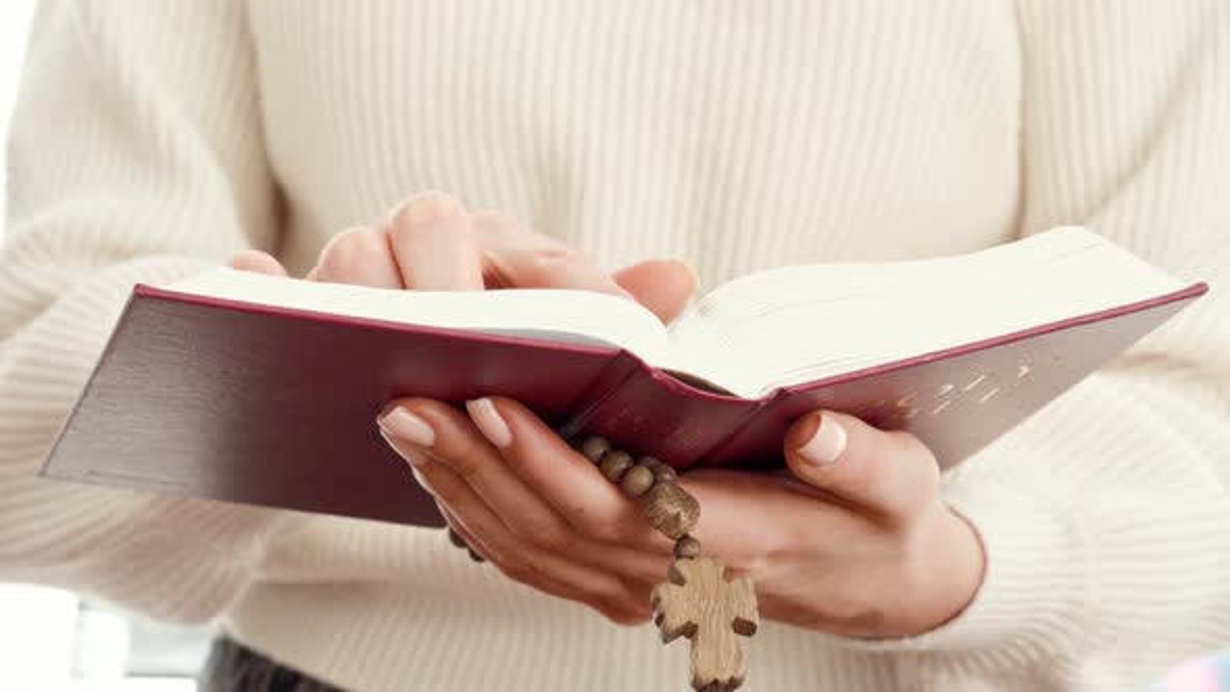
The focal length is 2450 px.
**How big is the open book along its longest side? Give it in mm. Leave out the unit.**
275

